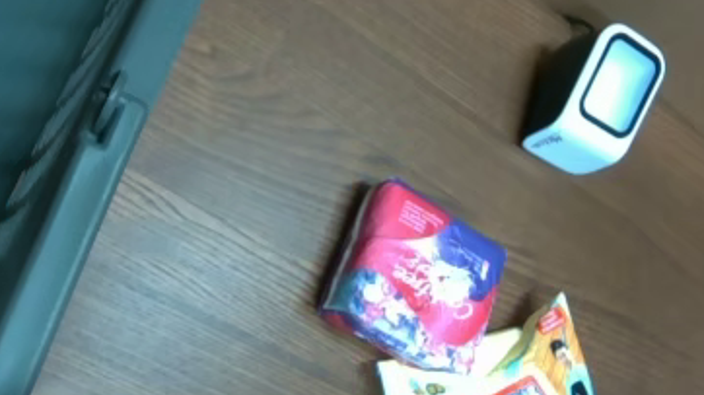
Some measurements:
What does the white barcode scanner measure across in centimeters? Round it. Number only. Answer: 11
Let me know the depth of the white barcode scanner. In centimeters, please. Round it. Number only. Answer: 58
